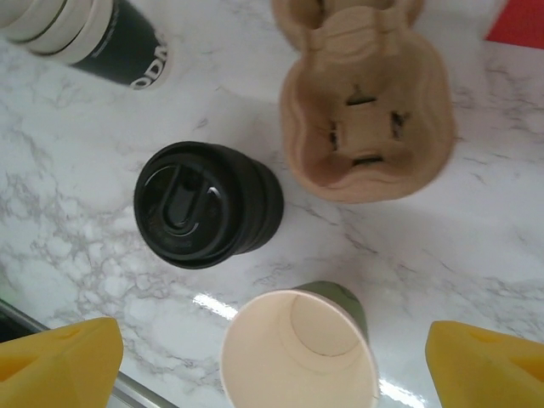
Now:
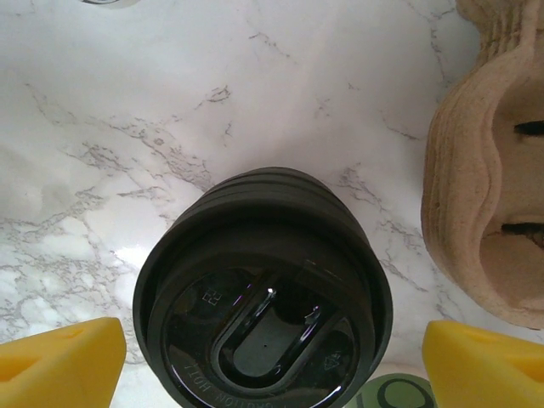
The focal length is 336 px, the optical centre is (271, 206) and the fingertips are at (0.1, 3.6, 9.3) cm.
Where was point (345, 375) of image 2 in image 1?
[220, 219]
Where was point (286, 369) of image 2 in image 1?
[191, 218]
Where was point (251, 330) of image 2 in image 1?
[174, 197]
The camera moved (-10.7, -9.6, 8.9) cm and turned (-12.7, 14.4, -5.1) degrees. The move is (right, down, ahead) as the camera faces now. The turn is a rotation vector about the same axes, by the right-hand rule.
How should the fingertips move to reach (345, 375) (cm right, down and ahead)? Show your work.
Same point in image 1: (220, 219)
Lens distortion: small
With the camera's turn undone = (220, 219) rotated by (12.7, -14.4, 5.1) degrees = (128, 133)
Parallax in y = 133 − 375 = -242 px
Pixels from centre = 133 − 206 = -73 px
Depth = (focal length × move down − pixels from centre × move ahead) / parallax = (336 × (-9.6) − (-73) × 8.9) / (-242) = (-3225.6 − (-649.7)) / (-242) = -2575.9 / (-242) = 10.6 cm
Right of the camera = (x − centre x) × depth / focal length = (345 − 271) × 10.6 / 336 = 2.3 cm
Down from the camera = (y − centre y) × depth / focal length = (375 − 206) × 10.6 / 336 = 5.3 cm
Offset = (right, down, depth) − fingertips = (2.3, 5.3, 10.6) − (0.1, 3.6, 9.3) = (2.2, 1.7, 1.3) cm
Between the fingers? no
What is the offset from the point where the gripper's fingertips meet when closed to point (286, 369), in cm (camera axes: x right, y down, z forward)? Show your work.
Same point in image 1: (191, 218)
Lens distortion: small
With the camera's turn undone = (191, 218) rotated by (12.7, -14.4, 5.1) degrees = (94, 128)
Parallax in y = 128 − 369 = -241 px
Pixels from centre = 128 − 206 = -78 px
Depth = (focal length × move down − pixels from centre × move ahead) / parallax = (336 × (-9.6) − (-78) × 8.9) / (-241) = (-3225.6 − (-694.2)) / (-241) = -2531.4 / (-241) = 10.5 cm
Right of the camera = (x − centre x) × depth / focal length = (286 − 271) × 10.5 / 336 = 0.5 cm
Down from the camera = (y − centre y) × depth / focal length = (369 − 206) × 10.5 / 336 = 5.1 cm
Offset = (right, down, depth) − fingertips = (0.5, 5.1, 10.5) − (0.1, 3.6, 9.3) = (0.4, 1.5, 1.2) cm
Between the fingers? no
